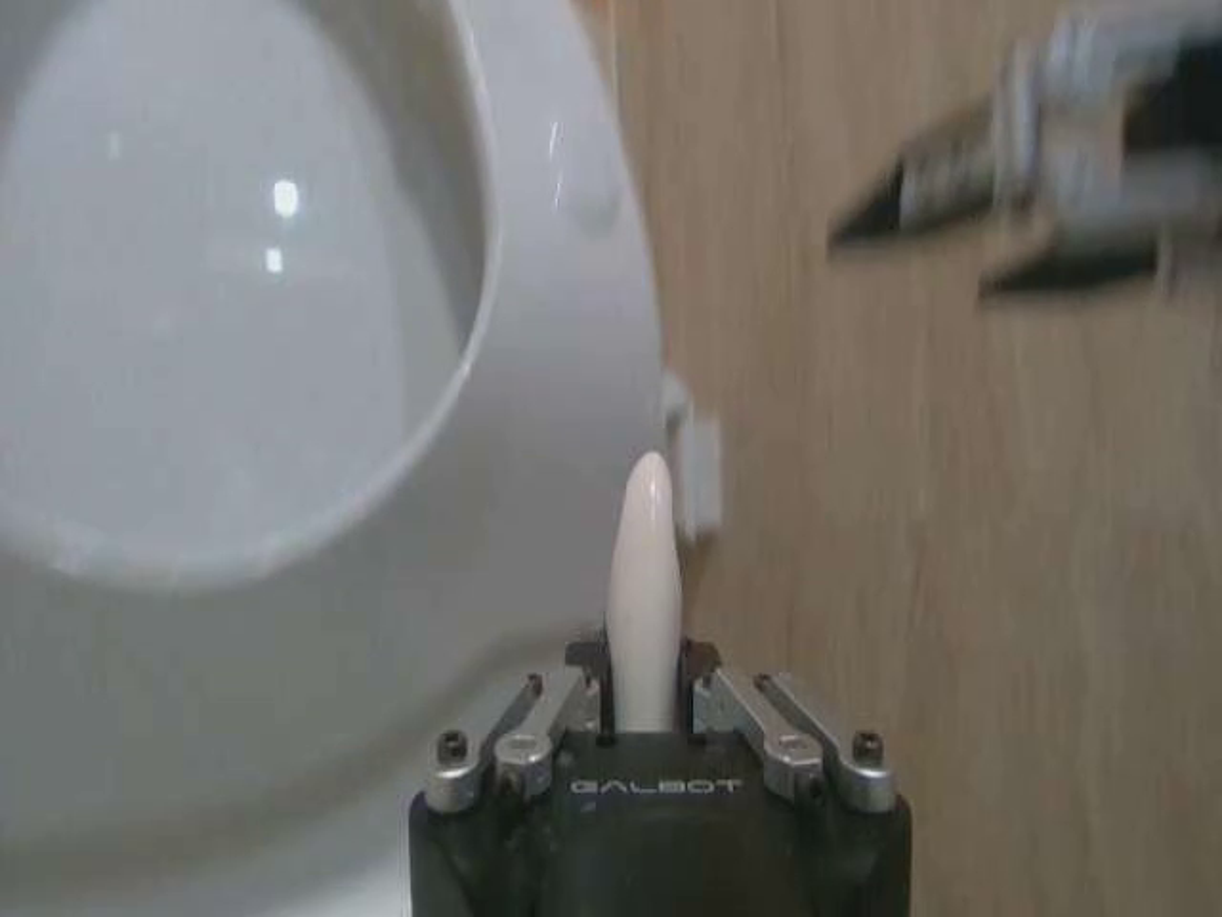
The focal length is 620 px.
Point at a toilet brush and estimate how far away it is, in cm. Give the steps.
Position in the image: (644, 593)
Endpoints: (610, 592), (680, 592)
Size in the image = 680 - 610 = 70 px
Physical size ≈ 2.0 cm
Distance from the camera = focal length * physical size / size in the image = 620 * 2.0 / 70 = 17.7 cm
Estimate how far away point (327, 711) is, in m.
0.216
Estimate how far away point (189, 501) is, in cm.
24.1
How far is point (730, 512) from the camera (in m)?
0.646
